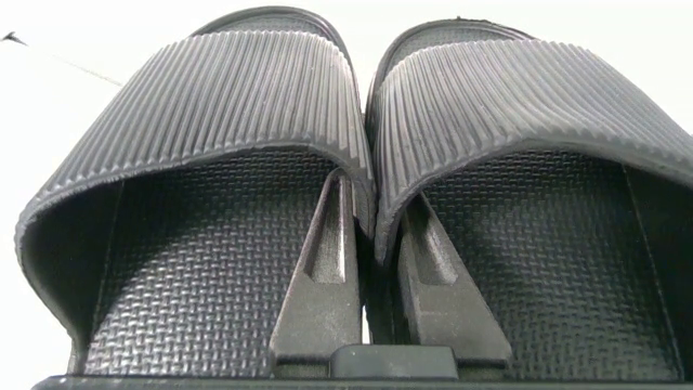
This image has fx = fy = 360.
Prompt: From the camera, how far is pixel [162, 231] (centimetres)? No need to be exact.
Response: 10 centimetres

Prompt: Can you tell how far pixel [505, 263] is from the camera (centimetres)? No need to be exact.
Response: 10 centimetres

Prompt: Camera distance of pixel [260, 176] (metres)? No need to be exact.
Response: 0.12 metres

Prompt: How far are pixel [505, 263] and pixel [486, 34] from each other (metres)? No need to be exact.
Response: 0.10 metres

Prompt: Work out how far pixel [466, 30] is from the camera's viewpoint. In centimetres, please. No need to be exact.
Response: 14 centimetres

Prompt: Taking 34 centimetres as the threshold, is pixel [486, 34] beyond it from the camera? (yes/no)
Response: no

